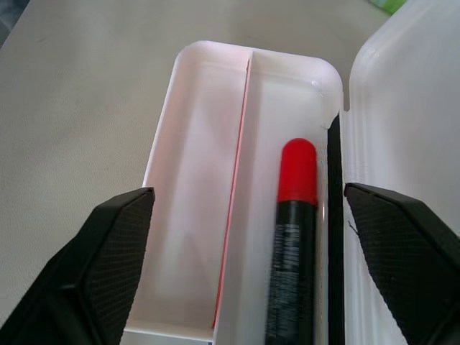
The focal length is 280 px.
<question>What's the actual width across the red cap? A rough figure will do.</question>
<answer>17 mm.</answer>
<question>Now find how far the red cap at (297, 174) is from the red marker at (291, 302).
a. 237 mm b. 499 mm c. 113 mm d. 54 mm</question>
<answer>d</answer>
